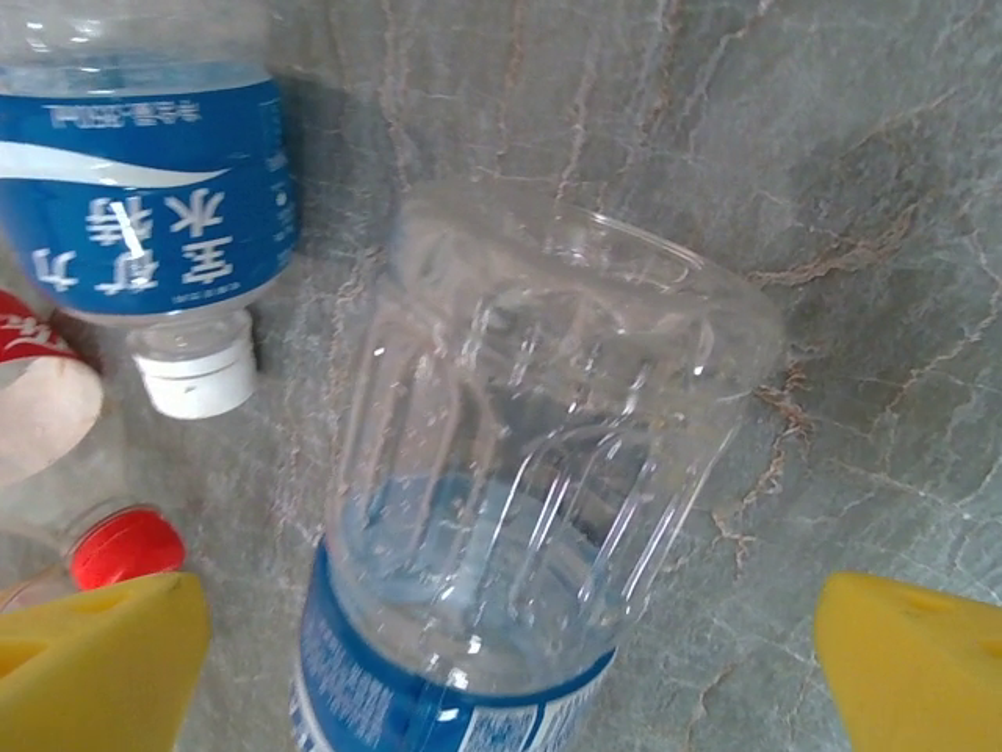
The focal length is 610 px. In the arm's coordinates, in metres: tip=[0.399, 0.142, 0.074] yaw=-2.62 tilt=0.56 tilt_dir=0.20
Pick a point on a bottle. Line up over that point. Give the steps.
Bottle: pixel (558, 367)
Spot straight below the gripper: (633, 468)
Offset right in the image ≈ -0.019 m
Offset up in the image ≈ 0.021 m
Image right, in the arm's axes = (cos(yaw), sin(yaw)) = (cos(-2.62), sin(-2.62)) = (-0.867, -0.498)
Image up, in the arm's axes = (-sin(yaw), cos(yaw)) = (0.498, -0.867)
Move = offset right × image right + offset up × image up = -0.019 × (-0.867, -0.498) + 0.021 × (0.498, -0.867) = (0.027, -0.009) m
Target = tip + move = (0.399, 0.142) + (0.027, -0.009) = (0.426, 0.133) m
Length of the move = √(0.027² + (-0.009)²) = 0.028 m
Lined up to begin with (within 0.02 m)? 0.028 ≥ 0.02, so no
